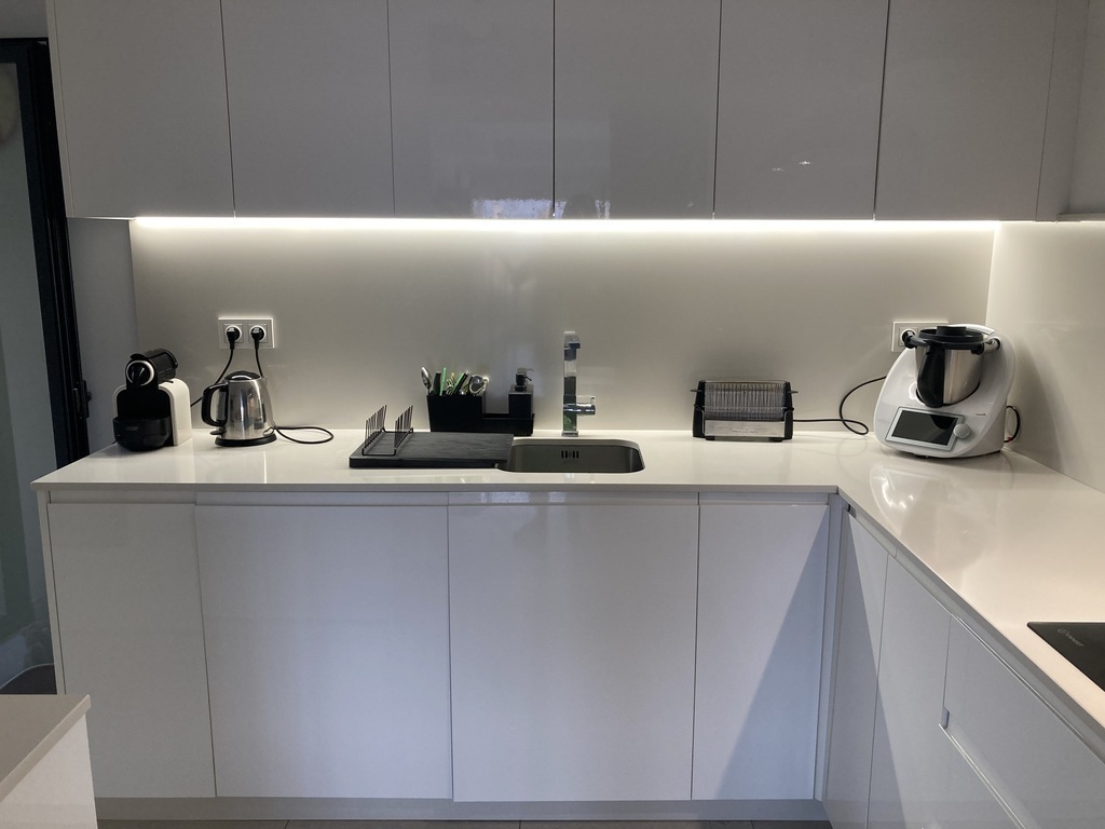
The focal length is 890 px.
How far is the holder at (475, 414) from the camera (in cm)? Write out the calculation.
Edges: (428, 414), (533, 415)
True size ≈ 31.0 cm
Apparent size = √((533 − 428)² + (415 − 414)²) = 105 px
Depth = focal length × true size / apparent size = 890 × 31.0 / 105 = 262.8 cm
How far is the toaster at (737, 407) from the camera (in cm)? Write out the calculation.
Edges: (693, 409), (793, 411)
True size ≈ 28.6 cm
Apparent size = √((793 − 693)² + (411 − 409)²) = 100 px
Depth = focal length × true size / apparent size = 890 × 28.6 / 100 = 254.5 cm
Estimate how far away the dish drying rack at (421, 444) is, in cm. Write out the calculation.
Edges: (355, 448), (511, 448)
True size ≈ 41.1 cm
Apparent size = 511 − 355 = 156 px
Depth = focal length × true size / apparent size = 890 × 41.1 / 156 = 234.5 cm
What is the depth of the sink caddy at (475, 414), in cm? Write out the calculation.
Edges: (428, 416), (533, 414)
True size ≈ 30.9 cm
Apparent size = √((533 − 428)² + (416 − 414)²) = 105 px
Depth = focal length × true size / apparent size = 890 × 30.9 / 105 = 261.9 cm
